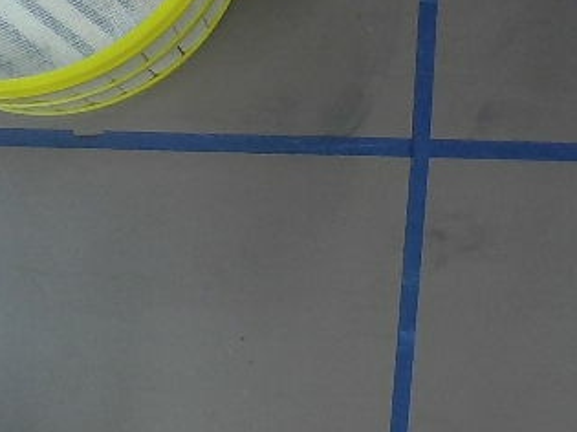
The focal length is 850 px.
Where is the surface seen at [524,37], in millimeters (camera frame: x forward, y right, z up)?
(472, 124, 94)

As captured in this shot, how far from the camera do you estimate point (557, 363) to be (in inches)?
19.16

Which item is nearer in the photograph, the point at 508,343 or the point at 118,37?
the point at 118,37

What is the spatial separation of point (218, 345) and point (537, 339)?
179 millimetres

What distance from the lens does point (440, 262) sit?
0.479 meters

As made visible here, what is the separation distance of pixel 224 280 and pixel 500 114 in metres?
0.174

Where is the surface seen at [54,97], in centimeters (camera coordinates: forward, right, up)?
(38.2, -10.6, 5.4)

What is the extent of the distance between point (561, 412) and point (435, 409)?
71 millimetres

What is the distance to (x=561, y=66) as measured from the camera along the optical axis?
0.475m

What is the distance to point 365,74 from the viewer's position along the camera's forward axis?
1.540 ft

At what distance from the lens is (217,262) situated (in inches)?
18.61

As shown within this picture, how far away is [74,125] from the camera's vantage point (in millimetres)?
463

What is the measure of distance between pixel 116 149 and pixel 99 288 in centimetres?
7.9

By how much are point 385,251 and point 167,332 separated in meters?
0.130

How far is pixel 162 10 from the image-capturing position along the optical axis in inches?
13.36

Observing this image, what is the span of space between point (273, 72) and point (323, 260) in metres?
0.106

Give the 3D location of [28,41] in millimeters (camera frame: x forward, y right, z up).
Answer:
(374, -115, 77)

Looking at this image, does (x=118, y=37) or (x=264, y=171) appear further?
(x=264, y=171)

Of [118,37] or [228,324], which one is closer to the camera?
[118,37]

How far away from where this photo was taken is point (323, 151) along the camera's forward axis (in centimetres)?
47.1

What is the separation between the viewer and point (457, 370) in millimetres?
484
